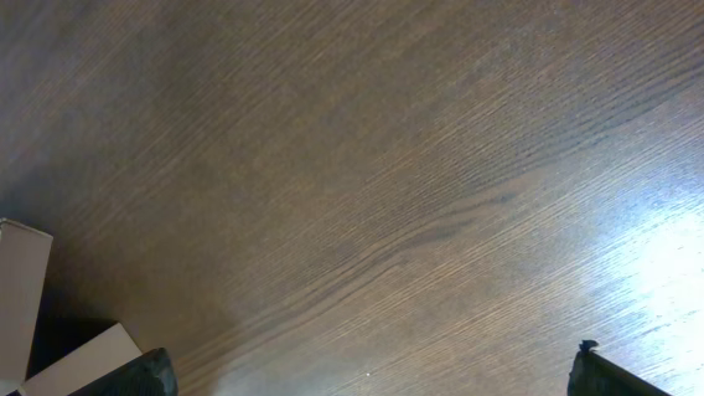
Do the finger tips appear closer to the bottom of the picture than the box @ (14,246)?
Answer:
yes
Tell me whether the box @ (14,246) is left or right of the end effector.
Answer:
left
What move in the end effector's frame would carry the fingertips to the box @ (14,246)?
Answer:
left: 31.1 centimeters, down: 9.1 centimeters, forward: 23.0 centimeters
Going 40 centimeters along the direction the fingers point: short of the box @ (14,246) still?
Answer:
no
